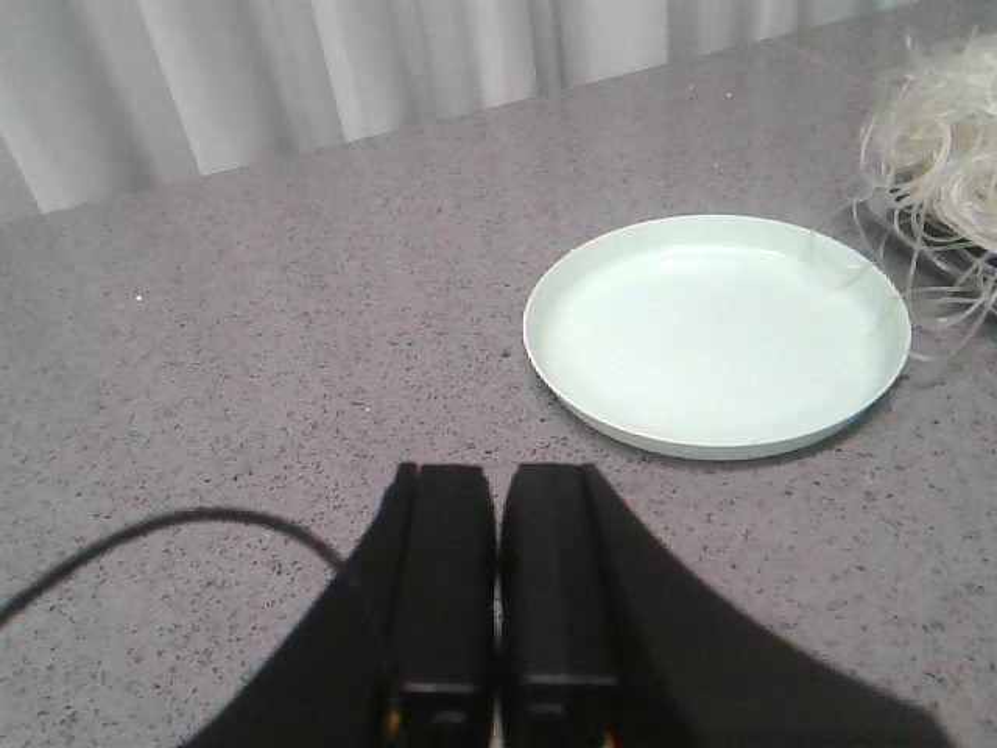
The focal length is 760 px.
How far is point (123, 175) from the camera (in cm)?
67.4
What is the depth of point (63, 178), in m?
0.645
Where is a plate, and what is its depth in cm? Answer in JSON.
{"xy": [697, 335], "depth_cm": 40.5}
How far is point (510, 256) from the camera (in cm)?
49.8
